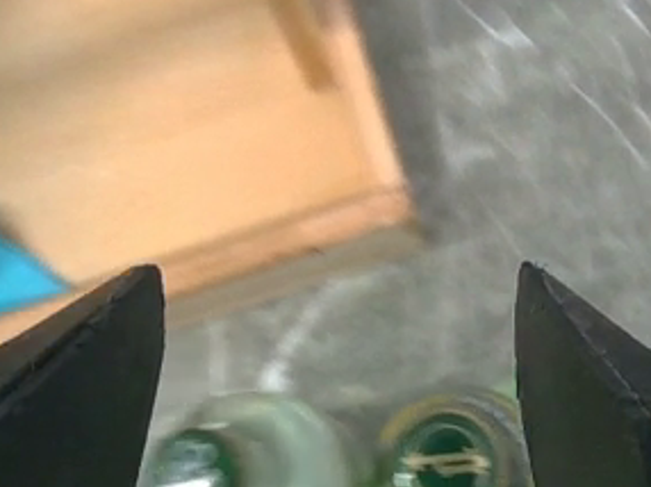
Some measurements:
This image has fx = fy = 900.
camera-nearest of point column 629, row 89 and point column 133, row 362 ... Point column 133, row 362
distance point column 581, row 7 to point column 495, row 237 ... 13.0 cm
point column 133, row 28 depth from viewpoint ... 48.1 cm
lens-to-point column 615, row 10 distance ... 44.0 cm
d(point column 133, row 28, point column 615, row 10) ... 25.4 cm
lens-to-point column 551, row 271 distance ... 41.0 cm
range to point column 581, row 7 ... 44.4 cm
